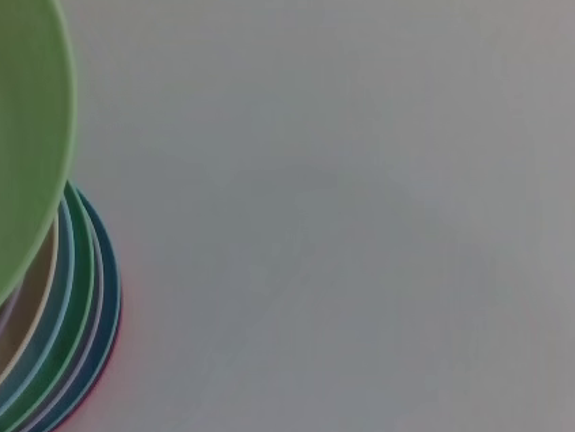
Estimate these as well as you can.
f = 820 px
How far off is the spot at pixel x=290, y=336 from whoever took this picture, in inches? 20.2 inches
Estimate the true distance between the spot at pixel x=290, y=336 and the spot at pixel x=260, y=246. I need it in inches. 2.4 inches
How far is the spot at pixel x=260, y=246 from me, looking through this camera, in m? 0.527 metres
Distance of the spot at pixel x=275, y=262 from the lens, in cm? 52.4 centimetres
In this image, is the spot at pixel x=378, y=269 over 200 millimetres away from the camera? yes
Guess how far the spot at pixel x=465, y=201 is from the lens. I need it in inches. 20.9 inches
